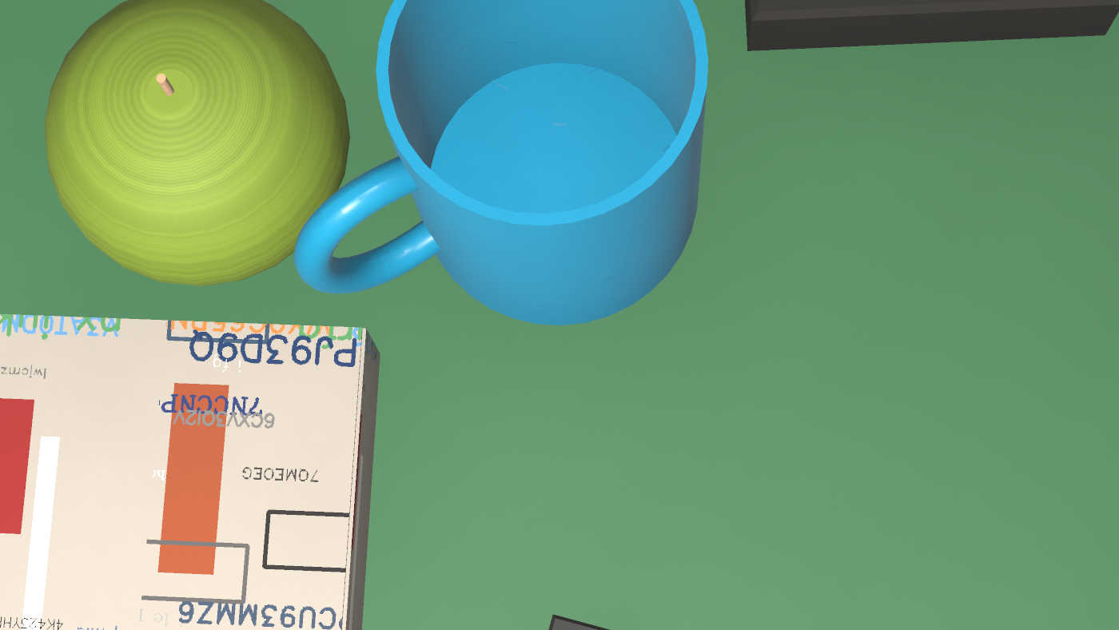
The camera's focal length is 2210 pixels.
* **measured depth of the mug at <530, 148> (centimetres):** 64.6
* **point <310, 165> to the mug at <530, 148> dist (centimetres):** 8.0
* **point <347, 172> depth value (centimetres):** 65.1
* **point <347, 172> to point <577, 91> straight line (centimetres):** 7.2
* **point <761, 40> z distance from camera (centimetres):** 64.4
* **point <310, 165> distance to camera (centimetres):** 59.3
